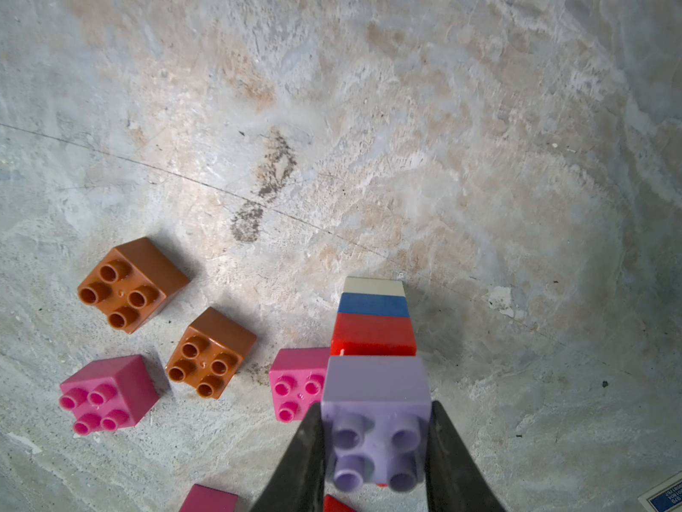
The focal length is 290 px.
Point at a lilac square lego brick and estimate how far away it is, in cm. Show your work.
Pixel: (375, 408)
Edge pixels: (323, 423), (428, 423)
Apparent size = 428 - 323 = 105 px
Real size ≈ 3.0 cm
Depth = focal length · real size / apparent size = 290 · 3.0 / 105 = 8.3 cm
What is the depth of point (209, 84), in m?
0.131
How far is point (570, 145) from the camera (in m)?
0.139
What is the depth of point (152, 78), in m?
0.130
